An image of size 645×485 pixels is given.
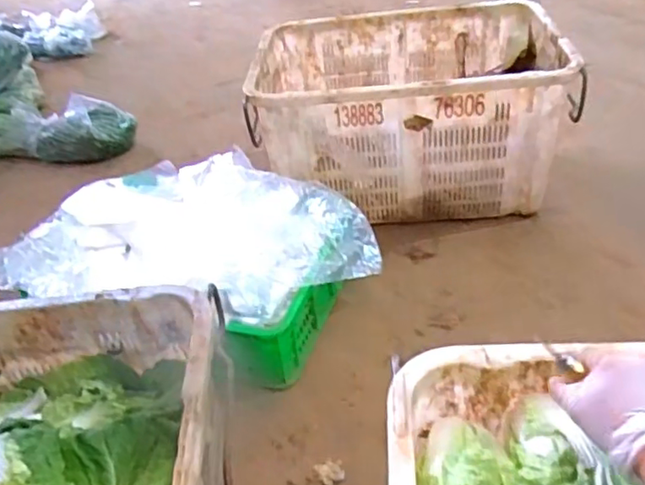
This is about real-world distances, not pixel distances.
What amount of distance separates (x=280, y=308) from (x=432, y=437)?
0.503 meters

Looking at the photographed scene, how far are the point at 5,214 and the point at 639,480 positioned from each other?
5.340 ft

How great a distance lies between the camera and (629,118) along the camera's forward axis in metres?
1.596

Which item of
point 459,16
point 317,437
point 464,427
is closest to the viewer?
point 464,427

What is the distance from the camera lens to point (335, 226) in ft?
3.736

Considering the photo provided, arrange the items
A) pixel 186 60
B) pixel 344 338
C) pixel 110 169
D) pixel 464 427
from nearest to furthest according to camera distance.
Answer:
pixel 464 427 < pixel 344 338 < pixel 110 169 < pixel 186 60

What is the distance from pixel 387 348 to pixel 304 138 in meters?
0.468

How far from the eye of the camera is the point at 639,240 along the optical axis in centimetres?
121.5

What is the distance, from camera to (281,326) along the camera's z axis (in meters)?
1.006

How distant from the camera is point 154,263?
109.8cm

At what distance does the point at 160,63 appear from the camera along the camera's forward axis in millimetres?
2375

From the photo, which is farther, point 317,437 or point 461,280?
point 461,280

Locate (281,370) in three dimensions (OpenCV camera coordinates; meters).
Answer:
(-0.071, 0.221, 1.031)

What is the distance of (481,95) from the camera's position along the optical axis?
3.833ft

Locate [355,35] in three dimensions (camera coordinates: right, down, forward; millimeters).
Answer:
(84, -535, 1539)

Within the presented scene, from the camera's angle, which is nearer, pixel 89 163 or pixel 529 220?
pixel 529 220

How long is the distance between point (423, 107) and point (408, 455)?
2.666ft

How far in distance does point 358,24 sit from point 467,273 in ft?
2.393

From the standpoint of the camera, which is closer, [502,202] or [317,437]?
[317,437]

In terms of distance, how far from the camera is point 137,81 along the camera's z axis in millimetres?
2284

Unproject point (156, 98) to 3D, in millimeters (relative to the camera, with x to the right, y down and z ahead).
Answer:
(-595, -516, 2115)

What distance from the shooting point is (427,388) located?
609mm

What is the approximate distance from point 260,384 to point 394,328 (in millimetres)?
273
